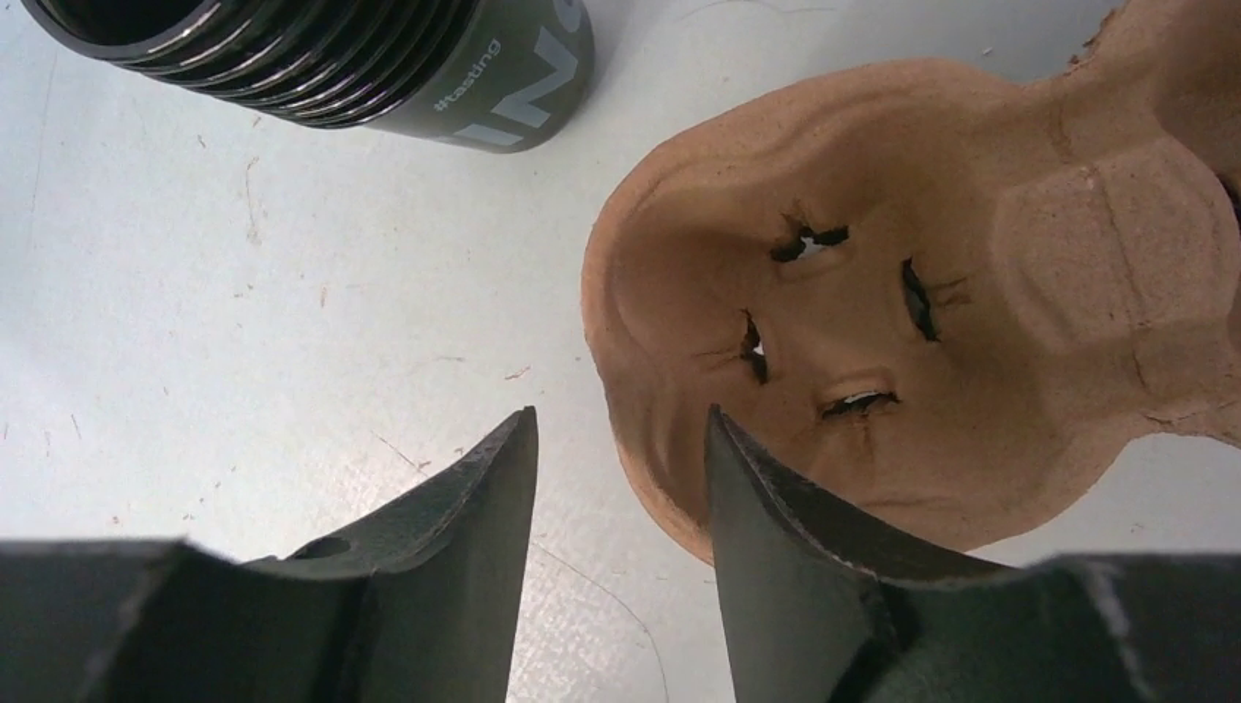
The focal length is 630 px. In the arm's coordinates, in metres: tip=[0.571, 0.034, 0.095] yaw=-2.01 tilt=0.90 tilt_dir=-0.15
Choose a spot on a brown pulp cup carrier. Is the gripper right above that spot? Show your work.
Brown pulp cup carrier: at (915, 262)
Going straight down, the gripper lands at: (626, 420)
Gap right in the image ≈ 0.066 m
Gap up in the image ≈ 0.039 m
Image right, in the arm's axes = (cos(yaw), sin(yaw)) = (cos(-2.01), sin(-2.01)) = (-0.425, -0.905)
Image up, in the arm's axes = (-sin(yaw), cos(yaw)) = (0.905, -0.425)
Move = gap right * image right + gap up * image up = 0.066 * (-0.425, -0.905) + 0.039 * (0.905, -0.425) = (0.007, -0.076) m
New position = tip + move = (0.571, 0.034) + (0.007, -0.076) = (0.578, -0.042) m
Length of the move = sqrt(0.007^2 + (-0.076)^2) = 0.076 m
Lined up (within 0.02 m)? 0.076 >= 0.02, so no
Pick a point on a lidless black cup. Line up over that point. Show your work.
Lidless black cup: at (458, 72)
Going straight down, the gripper lands at: (626, 420)
Gap right in the image ≈ -0.040 m
Gap up in the image ≈ 0.086 m
Image right, in the arm's axes = (cos(yaw), sin(yaw)) = (cos(-2.01), sin(-2.01)) = (-0.425, -0.905)
Image up, in the arm's axes = (-sin(yaw), cos(yaw)) = (0.905, -0.425)
Move = gap right * image right + gap up * image up = -0.040 * (-0.425, -0.905) + 0.086 * (0.905, -0.425) = (0.095, 0.000) m
New position = tip + move = (0.571, 0.034) + (0.095, 0.000) = (0.666, 0.034) m
Length of the move = sqrt(0.095^2 + 0.000^2) = 0.095 m
Lined up before the move (within 0.02 m)? 0.095 >= 0.02, so no
